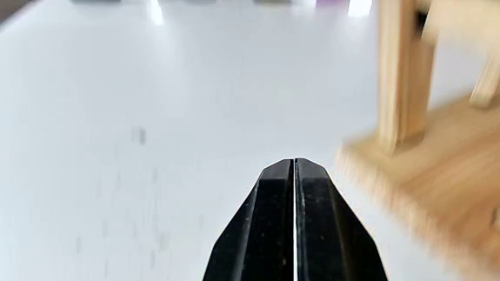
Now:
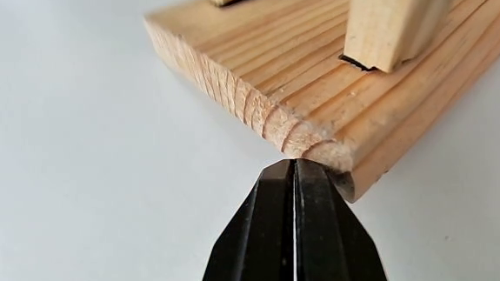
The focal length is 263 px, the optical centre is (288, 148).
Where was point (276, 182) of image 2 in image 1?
on the gripper
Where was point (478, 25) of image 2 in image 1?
out of view
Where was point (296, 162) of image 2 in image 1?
on the gripper
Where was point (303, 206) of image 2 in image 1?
on the gripper
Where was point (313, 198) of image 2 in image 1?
on the gripper
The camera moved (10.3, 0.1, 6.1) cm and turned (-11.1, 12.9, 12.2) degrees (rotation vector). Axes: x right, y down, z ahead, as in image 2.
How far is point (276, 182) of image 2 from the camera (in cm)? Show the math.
Match in image 1: it moves with the camera, so can't triangulate
Depth by eye: about 7.6 cm
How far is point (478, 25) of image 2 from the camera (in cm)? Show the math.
Match in image 1: out of view, so can't triangulate
Depth by eye: about 13.0 cm
